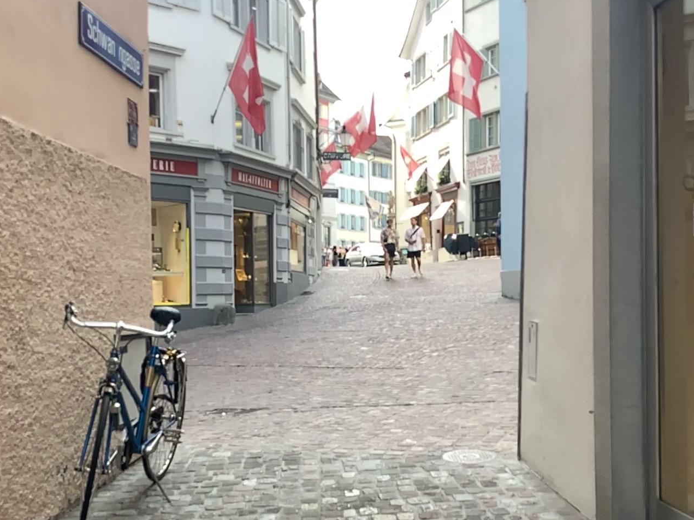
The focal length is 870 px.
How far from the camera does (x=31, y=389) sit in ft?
12.2

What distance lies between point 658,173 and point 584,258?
47 centimetres

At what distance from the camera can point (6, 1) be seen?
3.64m

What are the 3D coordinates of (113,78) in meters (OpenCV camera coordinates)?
(-1.30, -1.00, 4.87)

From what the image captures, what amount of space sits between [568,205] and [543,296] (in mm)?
550

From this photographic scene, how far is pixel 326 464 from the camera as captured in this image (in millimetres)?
4786

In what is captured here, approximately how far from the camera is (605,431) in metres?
3.53

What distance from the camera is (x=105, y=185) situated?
185 inches

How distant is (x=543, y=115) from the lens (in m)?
4.43

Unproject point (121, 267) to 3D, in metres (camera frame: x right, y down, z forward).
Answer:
(-1.28, 0.04, 4.92)

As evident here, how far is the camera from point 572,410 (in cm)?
389

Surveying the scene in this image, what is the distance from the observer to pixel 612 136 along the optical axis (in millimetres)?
3489

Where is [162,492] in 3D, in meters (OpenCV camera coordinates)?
(-0.94, 1.19, 4.37)

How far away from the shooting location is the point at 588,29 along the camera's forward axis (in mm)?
3740
